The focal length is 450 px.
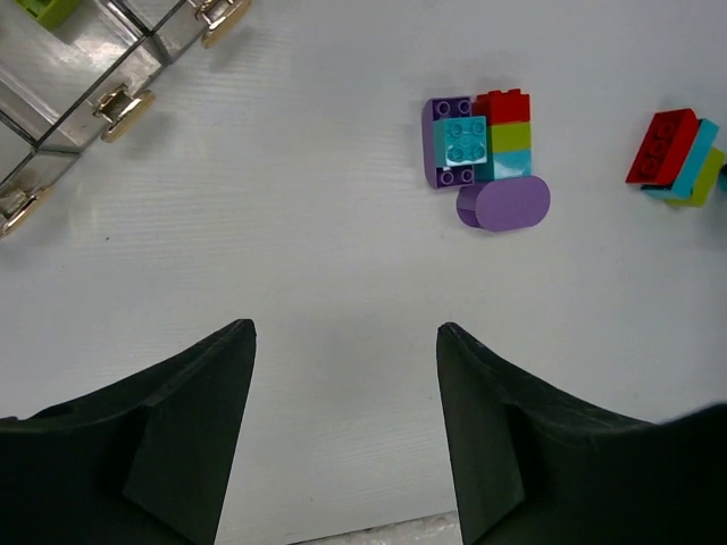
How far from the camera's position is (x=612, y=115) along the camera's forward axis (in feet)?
1.200

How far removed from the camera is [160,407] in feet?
0.265

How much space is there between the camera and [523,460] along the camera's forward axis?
2.75 inches

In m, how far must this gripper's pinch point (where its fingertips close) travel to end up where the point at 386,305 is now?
0.203

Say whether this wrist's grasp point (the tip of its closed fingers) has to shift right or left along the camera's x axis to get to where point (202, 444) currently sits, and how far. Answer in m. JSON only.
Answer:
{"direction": "left", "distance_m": 0.031}

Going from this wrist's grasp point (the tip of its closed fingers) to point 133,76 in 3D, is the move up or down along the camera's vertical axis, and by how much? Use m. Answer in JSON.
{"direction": "up", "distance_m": 0.128}

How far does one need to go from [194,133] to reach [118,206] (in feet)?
0.225

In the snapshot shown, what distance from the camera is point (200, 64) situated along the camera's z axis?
281 millimetres

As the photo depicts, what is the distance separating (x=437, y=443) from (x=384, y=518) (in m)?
0.084

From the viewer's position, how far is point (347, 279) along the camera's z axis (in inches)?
13.30

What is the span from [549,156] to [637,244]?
0.421ft

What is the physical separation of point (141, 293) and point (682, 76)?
0.468 m

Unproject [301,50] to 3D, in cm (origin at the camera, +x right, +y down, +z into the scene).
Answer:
(-3.8, -15.3, 29.5)

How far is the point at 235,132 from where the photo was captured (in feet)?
0.969

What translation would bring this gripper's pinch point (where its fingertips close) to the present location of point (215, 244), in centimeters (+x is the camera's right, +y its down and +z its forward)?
(-9.4, -4.1, 15.8)

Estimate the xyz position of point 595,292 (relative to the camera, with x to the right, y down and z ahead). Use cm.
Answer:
(21.6, 1.1, 40.1)

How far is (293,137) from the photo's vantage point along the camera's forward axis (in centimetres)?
30.6

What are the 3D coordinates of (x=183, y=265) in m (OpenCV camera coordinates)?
(-0.121, -0.010, 0.305)

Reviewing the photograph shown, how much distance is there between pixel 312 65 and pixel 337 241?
0.122 meters

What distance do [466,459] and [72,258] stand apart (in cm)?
28.3

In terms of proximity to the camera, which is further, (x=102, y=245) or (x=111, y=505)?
(x=102, y=245)

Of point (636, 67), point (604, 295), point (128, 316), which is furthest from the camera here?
point (604, 295)

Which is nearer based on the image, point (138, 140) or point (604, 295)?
point (138, 140)

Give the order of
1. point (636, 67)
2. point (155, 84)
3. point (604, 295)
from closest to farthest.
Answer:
point (155, 84)
point (636, 67)
point (604, 295)

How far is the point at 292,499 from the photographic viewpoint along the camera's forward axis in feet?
1.207

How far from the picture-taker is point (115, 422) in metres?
0.066

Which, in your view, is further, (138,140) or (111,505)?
(138,140)
